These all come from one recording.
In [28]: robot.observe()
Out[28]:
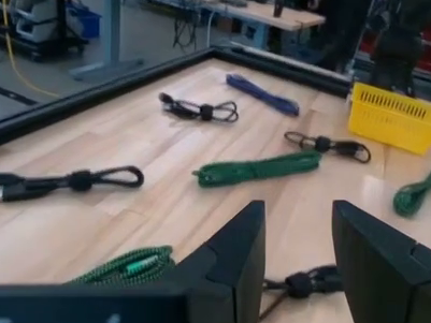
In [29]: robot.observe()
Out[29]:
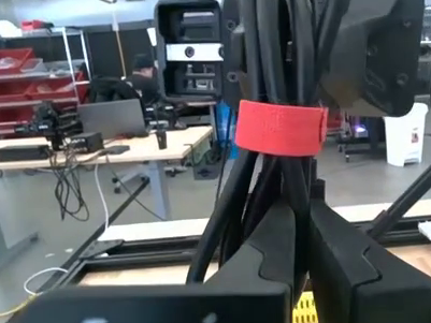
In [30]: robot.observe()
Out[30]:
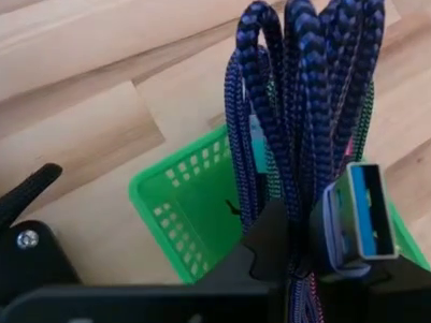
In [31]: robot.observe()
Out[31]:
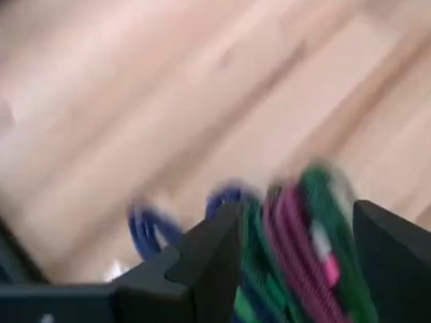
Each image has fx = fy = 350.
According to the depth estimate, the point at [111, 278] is 254 mm from the camera.
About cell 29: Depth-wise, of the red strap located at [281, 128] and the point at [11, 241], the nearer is the red strap located at [281, 128].
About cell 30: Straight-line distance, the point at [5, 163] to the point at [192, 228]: 113 mm.
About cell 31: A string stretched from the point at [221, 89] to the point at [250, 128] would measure 39 mm.
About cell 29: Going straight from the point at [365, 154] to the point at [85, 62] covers 3793 mm.
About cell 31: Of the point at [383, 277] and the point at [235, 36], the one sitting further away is the point at [235, 36].
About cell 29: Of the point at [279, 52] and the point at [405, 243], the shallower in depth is the point at [279, 52].
